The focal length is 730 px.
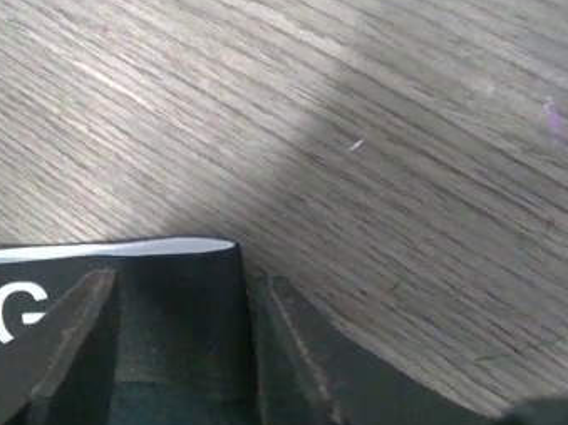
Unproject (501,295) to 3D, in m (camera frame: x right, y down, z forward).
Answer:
(0.039, 0.015, 0.136)

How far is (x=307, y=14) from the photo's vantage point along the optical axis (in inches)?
5.46

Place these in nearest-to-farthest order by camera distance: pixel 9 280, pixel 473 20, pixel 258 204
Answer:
1. pixel 473 20
2. pixel 258 204
3. pixel 9 280

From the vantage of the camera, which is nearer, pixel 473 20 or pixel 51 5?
pixel 473 20

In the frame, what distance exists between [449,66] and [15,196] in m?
0.107

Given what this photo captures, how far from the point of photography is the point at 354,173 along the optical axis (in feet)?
0.464

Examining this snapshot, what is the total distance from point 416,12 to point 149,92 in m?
0.058

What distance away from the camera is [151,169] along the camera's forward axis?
6.21 inches

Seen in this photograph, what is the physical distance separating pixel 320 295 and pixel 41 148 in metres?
0.075

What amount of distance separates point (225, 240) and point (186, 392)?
3.5 cm

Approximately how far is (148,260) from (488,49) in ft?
0.261

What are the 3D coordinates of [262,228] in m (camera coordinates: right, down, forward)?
(-0.005, 0.003, 0.151)

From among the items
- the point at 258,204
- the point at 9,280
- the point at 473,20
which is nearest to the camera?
the point at 473,20

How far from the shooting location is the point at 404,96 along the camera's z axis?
0.135 meters

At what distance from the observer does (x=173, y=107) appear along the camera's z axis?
0.502ft

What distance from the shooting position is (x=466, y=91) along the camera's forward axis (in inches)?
5.16

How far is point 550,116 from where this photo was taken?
127mm

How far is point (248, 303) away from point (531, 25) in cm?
7.6

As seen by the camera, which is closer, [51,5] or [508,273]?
[508,273]

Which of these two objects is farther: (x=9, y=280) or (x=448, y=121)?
(x=9, y=280)

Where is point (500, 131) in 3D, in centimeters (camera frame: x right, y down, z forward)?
(3.7, -1.4, 13.0)

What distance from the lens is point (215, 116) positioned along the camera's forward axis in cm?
15.0

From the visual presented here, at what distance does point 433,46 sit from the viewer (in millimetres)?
132
